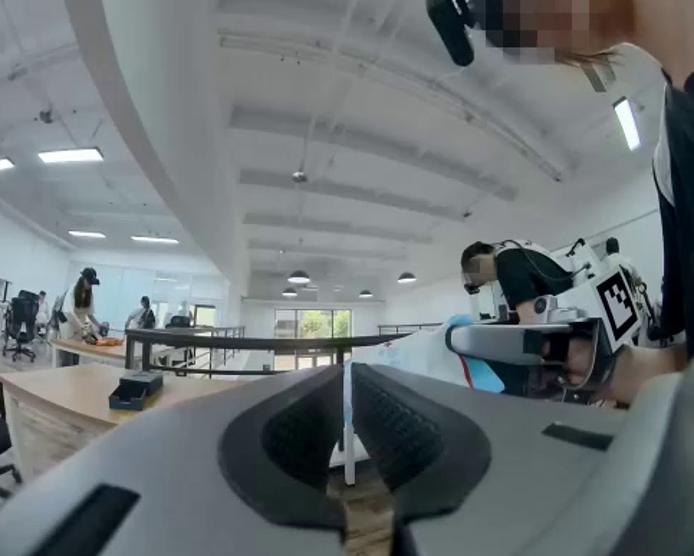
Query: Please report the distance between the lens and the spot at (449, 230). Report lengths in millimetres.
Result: 6127 millimetres
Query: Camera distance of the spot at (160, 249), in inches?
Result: 196.3 inches
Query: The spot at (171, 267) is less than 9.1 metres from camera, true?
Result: yes
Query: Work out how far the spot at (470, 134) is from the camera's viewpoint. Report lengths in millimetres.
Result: 2572 millimetres
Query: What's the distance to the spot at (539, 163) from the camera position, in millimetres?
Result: 2625 millimetres
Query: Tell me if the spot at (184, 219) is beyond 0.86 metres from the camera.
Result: yes
